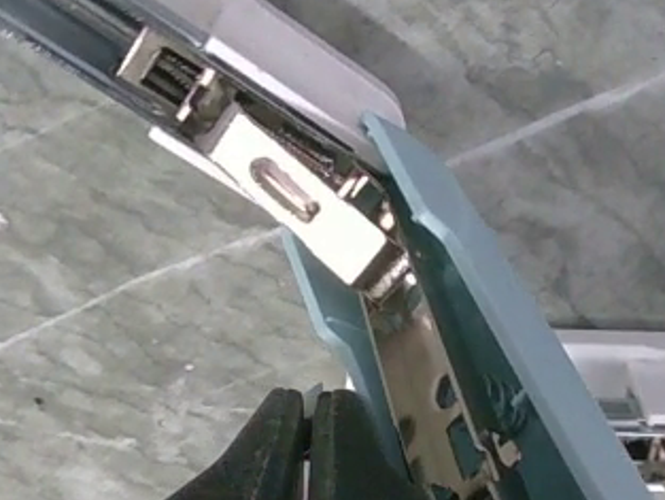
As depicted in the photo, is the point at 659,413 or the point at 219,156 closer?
the point at 219,156

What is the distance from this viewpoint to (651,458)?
190 millimetres

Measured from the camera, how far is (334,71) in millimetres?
170

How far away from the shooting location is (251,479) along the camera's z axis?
10.0 centimetres

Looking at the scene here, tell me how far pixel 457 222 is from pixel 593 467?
0.048 meters

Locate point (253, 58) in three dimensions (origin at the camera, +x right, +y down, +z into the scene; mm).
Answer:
(-13, -33, 160)

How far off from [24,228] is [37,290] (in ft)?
0.051

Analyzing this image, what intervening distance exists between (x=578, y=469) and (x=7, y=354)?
0.508ft

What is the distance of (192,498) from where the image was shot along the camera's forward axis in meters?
0.095

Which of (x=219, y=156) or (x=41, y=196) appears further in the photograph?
(x=41, y=196)

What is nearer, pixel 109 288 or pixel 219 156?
pixel 219 156

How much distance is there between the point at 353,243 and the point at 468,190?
51 mm

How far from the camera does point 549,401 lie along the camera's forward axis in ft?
0.368

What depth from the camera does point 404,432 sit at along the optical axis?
0.451 ft

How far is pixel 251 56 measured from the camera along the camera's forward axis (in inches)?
6.27

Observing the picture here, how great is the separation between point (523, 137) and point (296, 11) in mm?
52

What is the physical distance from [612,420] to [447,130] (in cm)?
7.0

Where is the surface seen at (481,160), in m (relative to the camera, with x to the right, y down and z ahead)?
(0.031, -0.018, 0.192)

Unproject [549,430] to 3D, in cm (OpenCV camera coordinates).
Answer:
(2.6, 2.2, 11.1)

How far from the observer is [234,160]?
155 millimetres

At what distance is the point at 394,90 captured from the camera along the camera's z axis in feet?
0.606
